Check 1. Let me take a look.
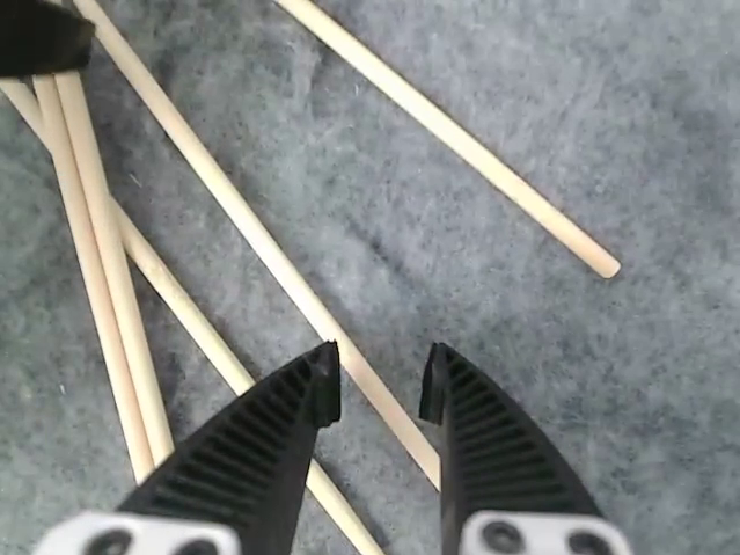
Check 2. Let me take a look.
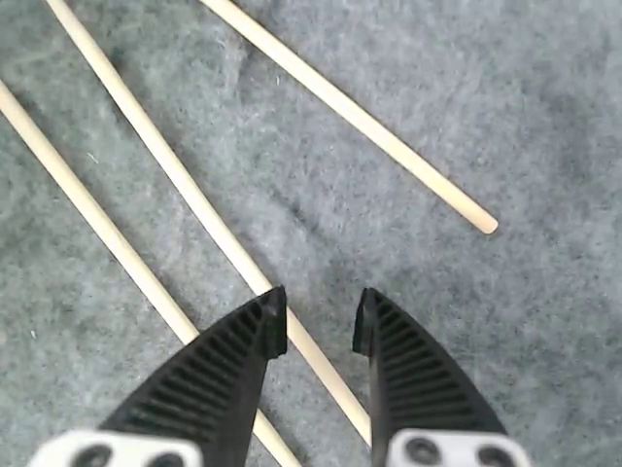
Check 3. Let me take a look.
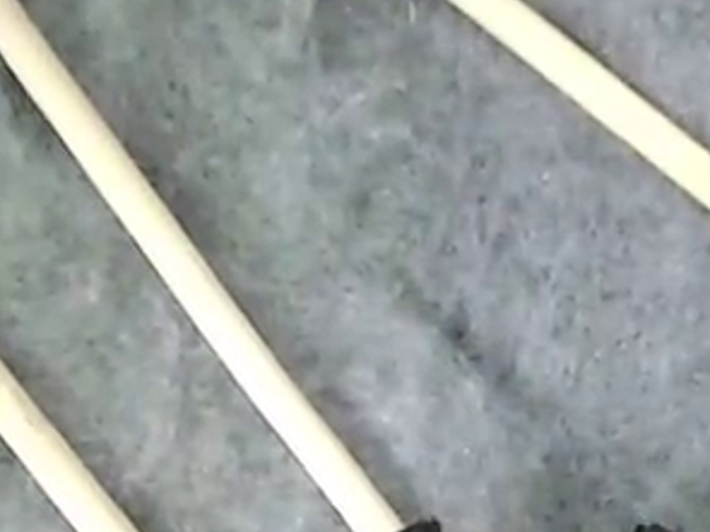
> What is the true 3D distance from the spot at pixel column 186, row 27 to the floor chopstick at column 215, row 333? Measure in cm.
4.0 centimetres
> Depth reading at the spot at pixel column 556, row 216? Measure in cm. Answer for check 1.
14.1 centimetres
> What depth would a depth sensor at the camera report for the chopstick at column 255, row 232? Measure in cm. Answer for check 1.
14.1 centimetres
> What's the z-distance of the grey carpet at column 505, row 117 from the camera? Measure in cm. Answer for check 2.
14.5 centimetres
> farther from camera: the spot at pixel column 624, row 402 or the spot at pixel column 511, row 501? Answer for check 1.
the spot at pixel column 624, row 402
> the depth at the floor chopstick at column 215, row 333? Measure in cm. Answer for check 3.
14.6 centimetres
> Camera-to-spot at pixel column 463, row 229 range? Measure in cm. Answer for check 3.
14.4 centimetres
